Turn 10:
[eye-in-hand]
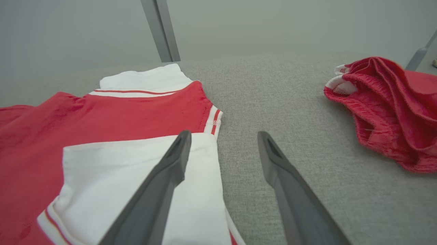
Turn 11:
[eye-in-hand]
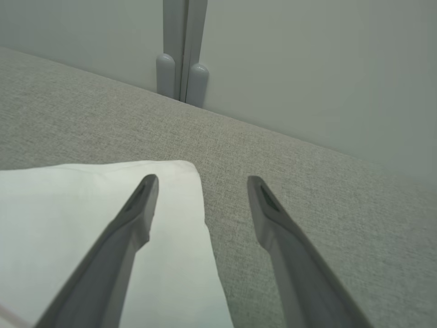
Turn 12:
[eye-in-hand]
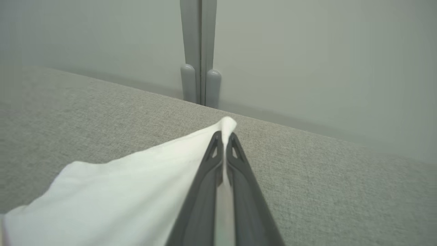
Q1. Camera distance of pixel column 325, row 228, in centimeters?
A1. 12.7 centimeters

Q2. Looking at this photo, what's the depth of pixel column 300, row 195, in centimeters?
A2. 14.3 centimeters

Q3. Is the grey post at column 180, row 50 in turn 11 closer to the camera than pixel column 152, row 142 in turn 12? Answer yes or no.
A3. No

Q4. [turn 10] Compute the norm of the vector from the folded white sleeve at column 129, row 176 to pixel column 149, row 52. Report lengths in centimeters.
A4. 59.2 centimeters

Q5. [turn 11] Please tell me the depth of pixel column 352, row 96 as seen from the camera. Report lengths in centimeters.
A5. 42.6 centimeters

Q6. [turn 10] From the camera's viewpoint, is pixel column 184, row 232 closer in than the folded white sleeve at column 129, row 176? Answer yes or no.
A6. Yes

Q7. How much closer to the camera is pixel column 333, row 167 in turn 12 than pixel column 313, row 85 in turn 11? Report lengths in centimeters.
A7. 25.3 centimeters

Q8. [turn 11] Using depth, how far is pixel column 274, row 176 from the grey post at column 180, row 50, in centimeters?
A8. 35.1 centimeters

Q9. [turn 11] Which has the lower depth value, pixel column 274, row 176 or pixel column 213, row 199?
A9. Pixel column 213, row 199

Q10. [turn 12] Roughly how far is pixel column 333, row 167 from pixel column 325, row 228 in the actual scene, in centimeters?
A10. 6.7 centimeters

